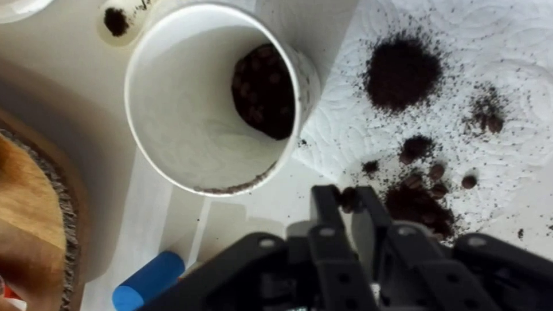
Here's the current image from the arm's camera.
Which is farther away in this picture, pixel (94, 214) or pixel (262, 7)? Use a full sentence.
Comparing how far pixel (94, 214) and pixel (262, 7) are from the camera, the farther is pixel (94, 214).

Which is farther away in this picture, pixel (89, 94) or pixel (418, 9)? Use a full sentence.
Comparing how far pixel (89, 94) and pixel (418, 9) are from the camera, the farther is pixel (89, 94).

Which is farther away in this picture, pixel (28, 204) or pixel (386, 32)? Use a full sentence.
Comparing how far pixel (28, 204) and pixel (386, 32) are from the camera, the farther is pixel (28, 204).

